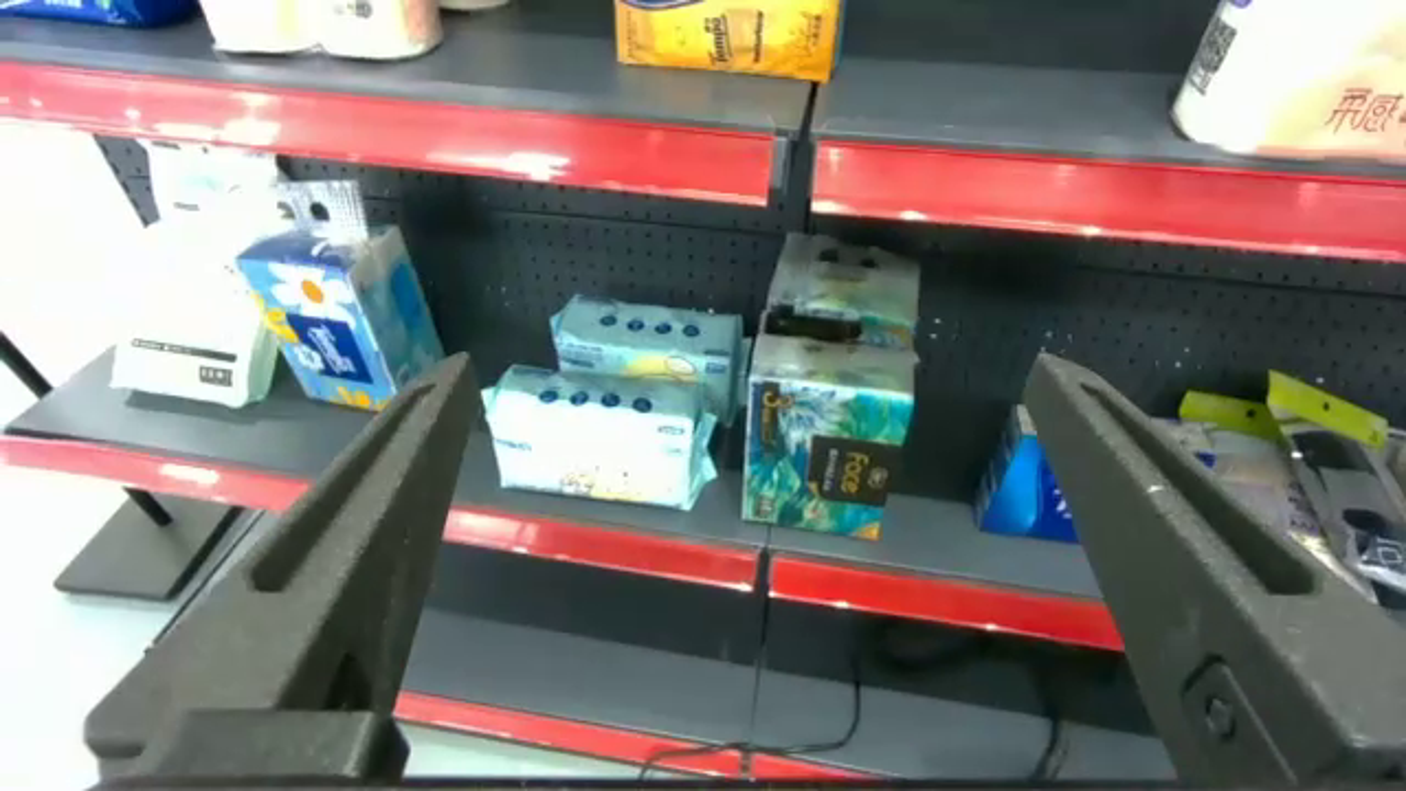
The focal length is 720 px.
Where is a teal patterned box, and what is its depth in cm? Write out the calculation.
Position in the image: (827, 387)
Endpoints: (747, 428), (902, 446)
Apparent span = √((902 - 747)² + (446 - 428)²) = 156 px
Actual span ≈ 13.1 cm
Distance from the camera = focal length × actual span / apparent span = 720 × 13.1 / 156 = 60.5 cm
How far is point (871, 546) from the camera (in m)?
0.69
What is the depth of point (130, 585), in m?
1.25
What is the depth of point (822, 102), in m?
0.45
